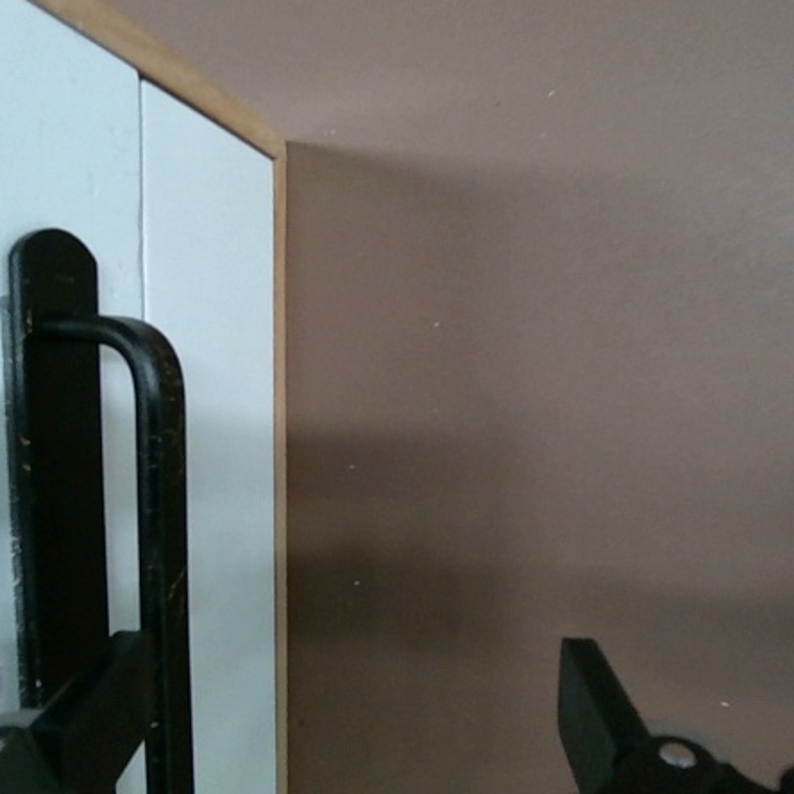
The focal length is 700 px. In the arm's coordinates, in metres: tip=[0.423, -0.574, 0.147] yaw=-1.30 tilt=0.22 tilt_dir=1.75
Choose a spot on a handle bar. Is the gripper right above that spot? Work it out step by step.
Handle bar: at (160, 517)
Where the gripper would land: (453, 527)
Error right in the picture ≈ -0.045 m
Error up in the picture ≈ 0.039 m
Picture right, in the arm's axes = (cos(yaw), sin(yaw)) = (cos(-1.30), sin(-1.30)) = (0.267, -0.964)
Picture up, in the arm's axes = (-sin(yaw), cos(yaw)) = (0.964, 0.267)
Move = error right × picture right + error up × picture up = -0.045 × (0.267, -0.964) + 0.039 × (0.964, 0.267) = (0.026, 0.054) m
New position = tip + move = (0.423, -0.574) + (0.026, 0.054) = (0.449, -0.520) m
Length of the move = √(0.026² + 0.054²) = 0.060 m
Lined up (within 0.02 m)? 0.060 ≥ 0.02, so no
